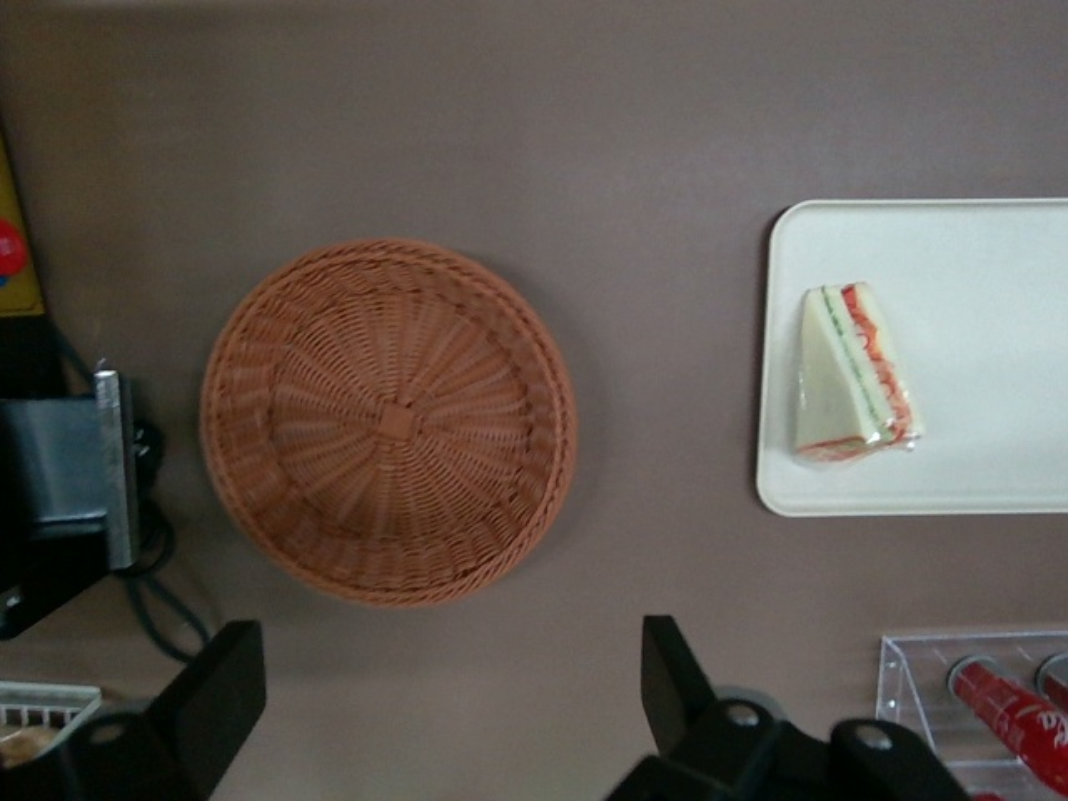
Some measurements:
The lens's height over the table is 54.3 centimetres.
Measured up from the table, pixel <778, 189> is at 0.0 centimetres.
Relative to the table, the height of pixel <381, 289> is 2.1 centimetres.
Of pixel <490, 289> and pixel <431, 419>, pixel <431, 419> is lower.
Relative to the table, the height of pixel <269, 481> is 2.9 centimetres.
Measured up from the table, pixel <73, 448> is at 5.4 centimetres.
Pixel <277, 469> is 2.0 centimetres above the table.
